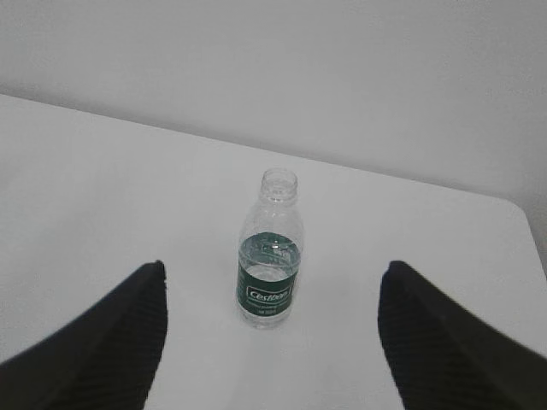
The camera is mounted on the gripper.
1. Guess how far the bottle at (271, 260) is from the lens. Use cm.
~36.8 centimetres.
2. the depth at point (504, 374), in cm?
~6.9 centimetres.
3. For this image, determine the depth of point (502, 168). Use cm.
~63.9 centimetres.
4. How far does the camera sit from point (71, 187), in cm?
~59.2 centimetres.
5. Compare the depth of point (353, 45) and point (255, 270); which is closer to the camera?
Point (255, 270).
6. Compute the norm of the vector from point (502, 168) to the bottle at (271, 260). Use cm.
~45.1 centimetres.
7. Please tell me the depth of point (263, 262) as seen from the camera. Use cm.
~36.8 centimetres.
